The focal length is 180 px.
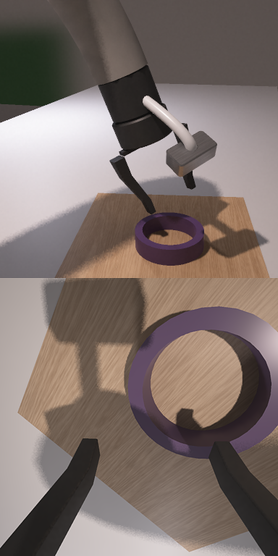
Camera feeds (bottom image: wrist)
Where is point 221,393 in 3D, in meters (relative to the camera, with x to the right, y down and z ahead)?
(0.061, -0.017, 0.132)

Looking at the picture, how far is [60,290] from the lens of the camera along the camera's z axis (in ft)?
0.442

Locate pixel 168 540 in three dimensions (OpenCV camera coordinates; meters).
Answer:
(0.037, 0.155, 0.224)

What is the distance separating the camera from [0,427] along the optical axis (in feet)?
0.748

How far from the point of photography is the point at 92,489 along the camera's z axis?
22.6 cm

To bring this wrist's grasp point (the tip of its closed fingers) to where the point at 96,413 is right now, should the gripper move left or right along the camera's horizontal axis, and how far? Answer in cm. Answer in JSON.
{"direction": "left", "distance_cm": 5.0}

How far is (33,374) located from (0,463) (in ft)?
0.569

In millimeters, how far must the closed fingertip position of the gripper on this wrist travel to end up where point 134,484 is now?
113

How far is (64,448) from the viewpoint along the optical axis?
0.208 meters

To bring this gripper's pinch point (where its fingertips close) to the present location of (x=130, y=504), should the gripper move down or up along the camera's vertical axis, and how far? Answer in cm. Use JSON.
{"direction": "down", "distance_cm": 8.8}

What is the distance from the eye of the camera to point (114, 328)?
135mm

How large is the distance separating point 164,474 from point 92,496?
11.0 cm

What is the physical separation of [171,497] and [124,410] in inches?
4.24

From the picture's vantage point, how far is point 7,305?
15.3 centimetres

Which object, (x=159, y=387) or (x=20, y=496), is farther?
(x=20, y=496)

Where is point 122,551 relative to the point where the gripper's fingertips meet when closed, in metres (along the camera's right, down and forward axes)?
(-0.033, 0.182, 0.164)

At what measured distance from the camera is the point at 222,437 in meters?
0.129

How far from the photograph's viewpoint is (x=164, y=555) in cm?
23.9

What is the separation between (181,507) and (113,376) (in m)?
0.153

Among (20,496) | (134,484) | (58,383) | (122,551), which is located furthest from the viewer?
(20,496)

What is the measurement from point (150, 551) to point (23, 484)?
0.689ft

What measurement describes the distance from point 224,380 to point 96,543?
30.1 cm

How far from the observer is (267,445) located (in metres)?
0.138

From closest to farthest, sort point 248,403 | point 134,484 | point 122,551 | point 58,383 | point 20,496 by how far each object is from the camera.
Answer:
point 248,403
point 58,383
point 134,484
point 122,551
point 20,496

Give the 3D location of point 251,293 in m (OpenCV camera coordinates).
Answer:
(0.065, -0.072, 0.104)

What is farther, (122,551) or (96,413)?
(122,551)

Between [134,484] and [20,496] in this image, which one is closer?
[134,484]
